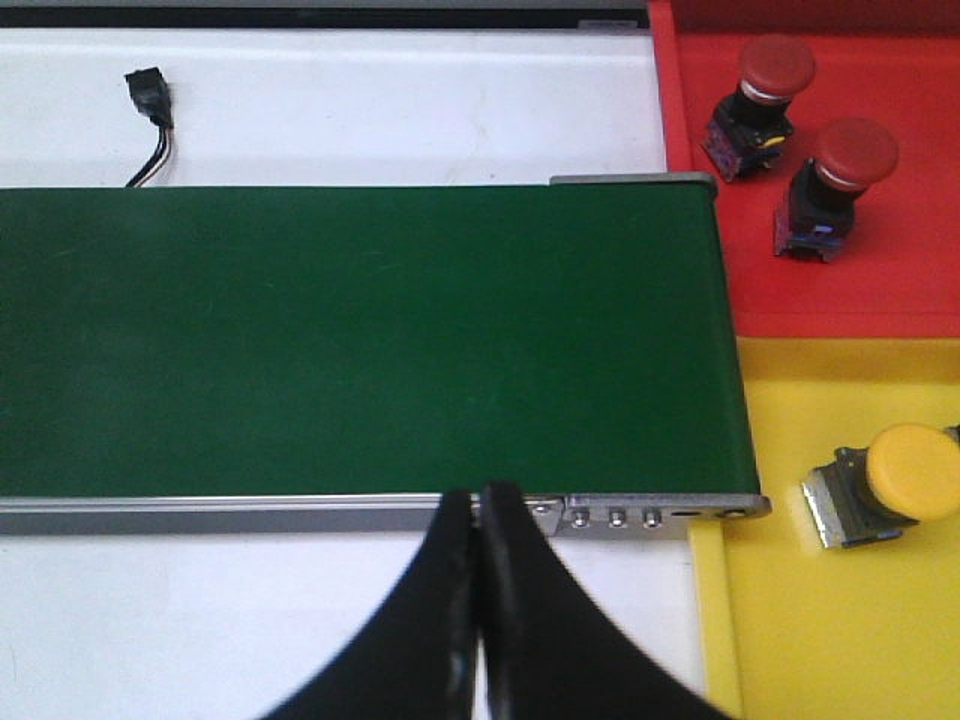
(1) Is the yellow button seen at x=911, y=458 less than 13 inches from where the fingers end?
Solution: yes
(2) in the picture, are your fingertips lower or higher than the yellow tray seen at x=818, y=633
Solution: higher
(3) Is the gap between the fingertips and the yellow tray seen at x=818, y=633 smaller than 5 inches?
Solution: no
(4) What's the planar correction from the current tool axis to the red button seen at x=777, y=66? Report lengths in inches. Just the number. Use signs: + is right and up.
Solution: (5.7, 2.7)
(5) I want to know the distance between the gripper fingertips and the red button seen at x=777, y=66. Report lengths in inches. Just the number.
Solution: 13.4
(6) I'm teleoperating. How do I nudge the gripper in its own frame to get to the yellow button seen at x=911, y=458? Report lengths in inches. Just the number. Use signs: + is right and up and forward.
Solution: (6.4, -2.8, 6.1)
